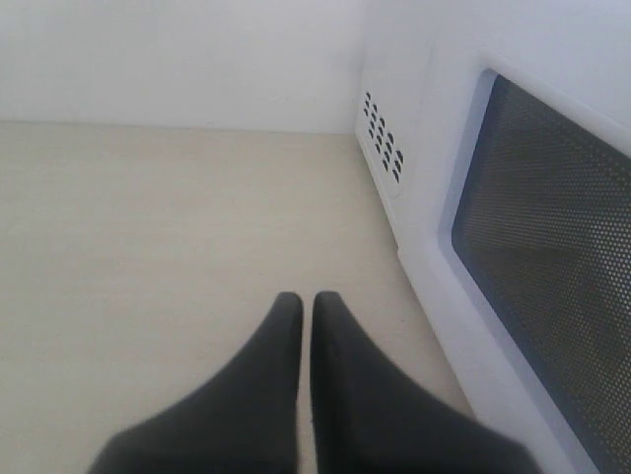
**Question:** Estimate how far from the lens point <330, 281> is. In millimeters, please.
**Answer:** about 414 mm

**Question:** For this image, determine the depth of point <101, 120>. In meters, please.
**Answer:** about 0.622 m

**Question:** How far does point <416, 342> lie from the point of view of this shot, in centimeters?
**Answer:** about 36.3 cm

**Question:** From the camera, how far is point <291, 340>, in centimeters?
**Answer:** about 9.1 cm

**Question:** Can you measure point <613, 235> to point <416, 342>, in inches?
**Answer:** about 7.4 in

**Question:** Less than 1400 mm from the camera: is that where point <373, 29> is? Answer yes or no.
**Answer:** yes

